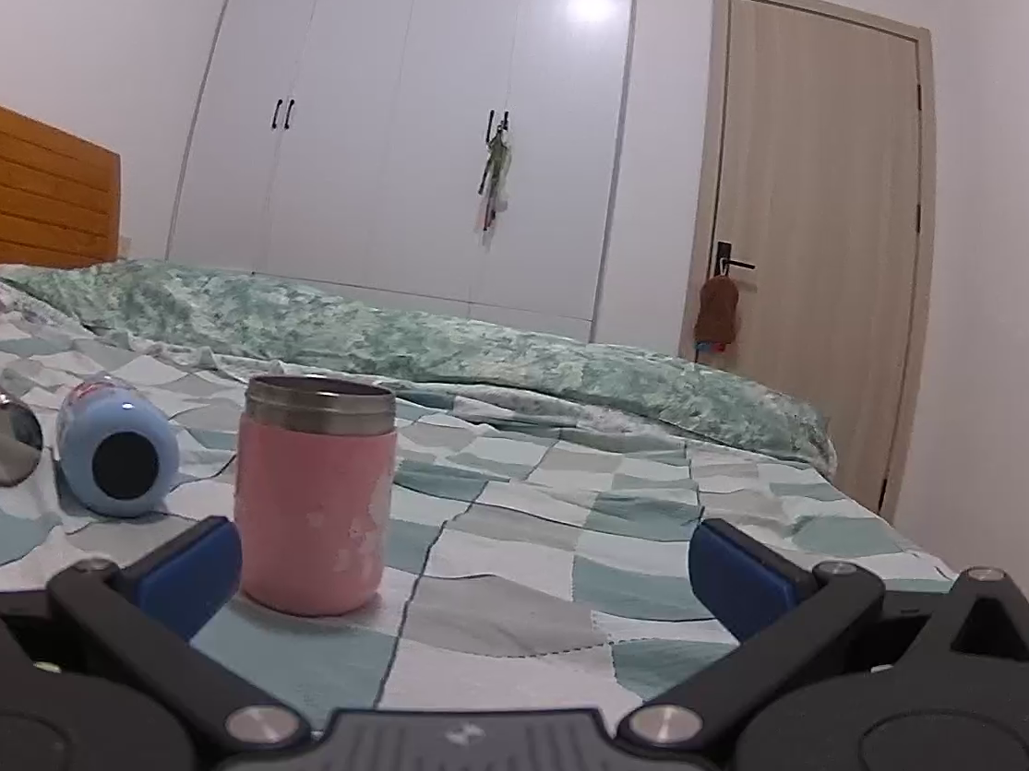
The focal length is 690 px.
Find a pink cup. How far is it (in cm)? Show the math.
Pixel: (315, 508)
Edges: (234, 489), (391, 503)
Apparent span = √((391 - 234)² + (503 - 489)²) = 158 px
True span ≈ 7.8 cm
Depth = focal length · true span / apparent span = 690 · 7.8 / 158 = 34.1 cm
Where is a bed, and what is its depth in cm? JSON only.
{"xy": [520, 581], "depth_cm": 40.6}
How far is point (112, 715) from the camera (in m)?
0.052
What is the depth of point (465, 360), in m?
1.197
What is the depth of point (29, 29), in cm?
161.7
